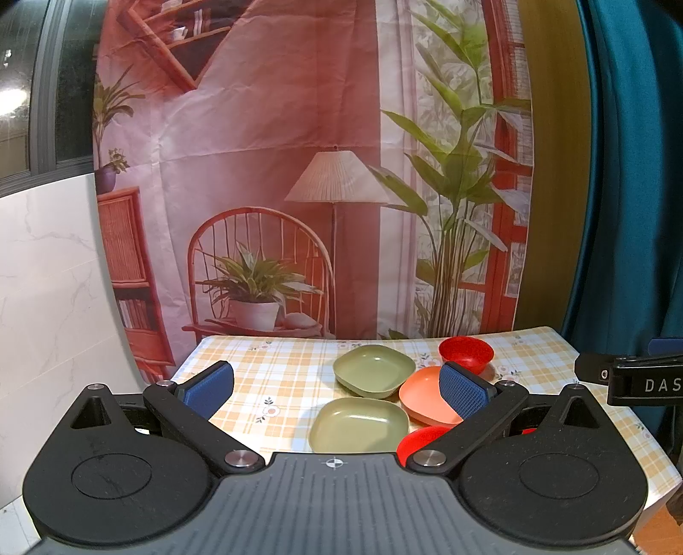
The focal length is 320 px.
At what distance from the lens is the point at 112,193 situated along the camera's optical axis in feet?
2.509

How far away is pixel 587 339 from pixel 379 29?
92.2 cm

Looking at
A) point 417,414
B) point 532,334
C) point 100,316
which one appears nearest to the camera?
point 417,414

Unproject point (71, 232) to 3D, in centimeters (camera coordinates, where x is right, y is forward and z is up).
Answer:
(-91.8, 81.4, 19.4)

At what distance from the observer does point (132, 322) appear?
928 mm

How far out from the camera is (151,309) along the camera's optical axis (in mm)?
902

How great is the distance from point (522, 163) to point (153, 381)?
137.9 centimetres

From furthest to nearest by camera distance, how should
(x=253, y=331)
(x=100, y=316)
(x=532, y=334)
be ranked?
(x=100, y=316)
(x=253, y=331)
(x=532, y=334)

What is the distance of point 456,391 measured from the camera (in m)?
0.118

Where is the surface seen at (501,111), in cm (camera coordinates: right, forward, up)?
(40.2, 61.0, 42.7)

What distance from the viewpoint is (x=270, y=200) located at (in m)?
0.749

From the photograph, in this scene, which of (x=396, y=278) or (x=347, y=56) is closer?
(x=347, y=56)

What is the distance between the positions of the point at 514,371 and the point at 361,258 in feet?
1.486

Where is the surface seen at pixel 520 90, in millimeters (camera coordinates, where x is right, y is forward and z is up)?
(461, 580, 490)

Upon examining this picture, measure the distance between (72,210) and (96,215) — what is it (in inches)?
4.19

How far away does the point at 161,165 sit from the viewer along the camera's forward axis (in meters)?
0.731

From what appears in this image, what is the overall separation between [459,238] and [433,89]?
1.221 ft

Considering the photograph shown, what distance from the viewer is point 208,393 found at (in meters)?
0.114

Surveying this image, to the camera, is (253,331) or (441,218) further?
(253,331)

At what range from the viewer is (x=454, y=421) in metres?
0.488

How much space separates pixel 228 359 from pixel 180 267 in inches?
13.12

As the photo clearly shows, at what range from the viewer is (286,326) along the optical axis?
87.6 cm
